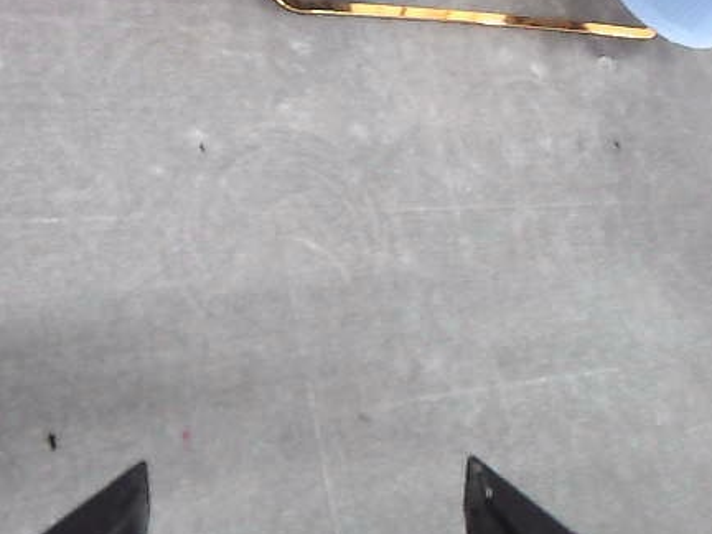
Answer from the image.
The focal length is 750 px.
How far away does the bare grey table @ [257, 290] sit from the point where this was shot, in meters? Roughly is fine. Format: JSON
=> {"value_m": 0.28}
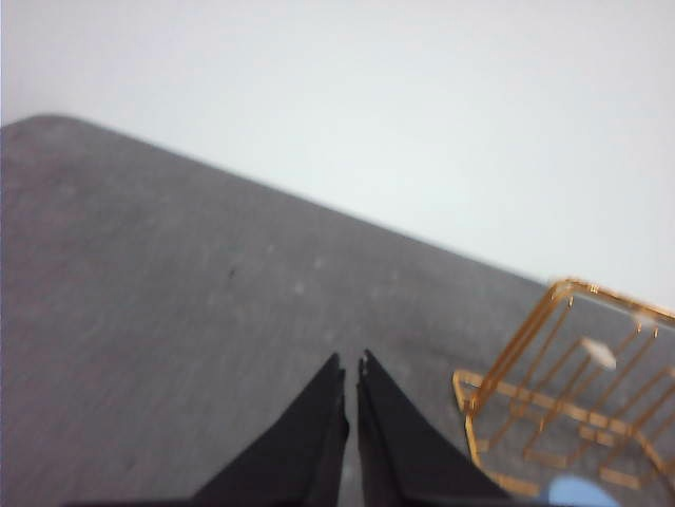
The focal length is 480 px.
How far away does the spot at pixel [194, 463] sit from the point where this was shot, in meters? Roughly is fine. Format: JSON
=> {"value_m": 0.33}
